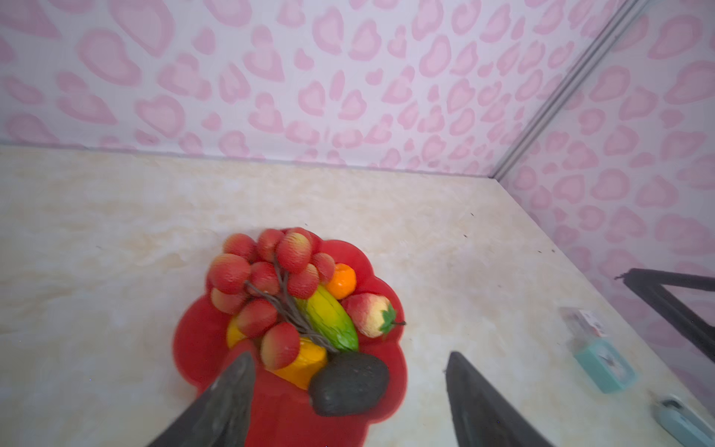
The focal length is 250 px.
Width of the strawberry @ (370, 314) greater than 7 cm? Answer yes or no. No
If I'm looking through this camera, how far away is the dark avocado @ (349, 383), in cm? Roughly 24 cm
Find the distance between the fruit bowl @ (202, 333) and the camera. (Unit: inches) Roughly 10 in
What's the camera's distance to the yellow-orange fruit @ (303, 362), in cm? Roughly 26 cm
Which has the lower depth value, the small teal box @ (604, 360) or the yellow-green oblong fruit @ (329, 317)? The yellow-green oblong fruit
